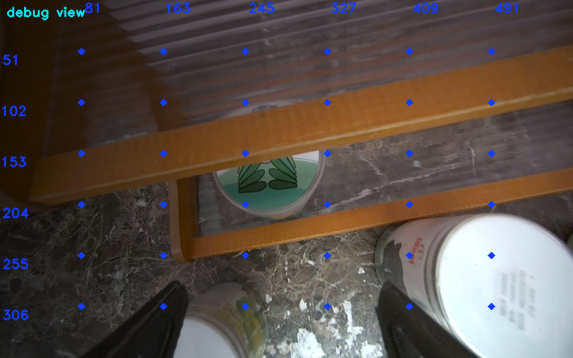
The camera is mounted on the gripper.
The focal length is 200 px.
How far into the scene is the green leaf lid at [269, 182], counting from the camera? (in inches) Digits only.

5.4

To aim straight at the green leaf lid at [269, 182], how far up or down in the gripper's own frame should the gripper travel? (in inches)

0.9 up

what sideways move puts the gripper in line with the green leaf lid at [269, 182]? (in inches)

0.3 to the left

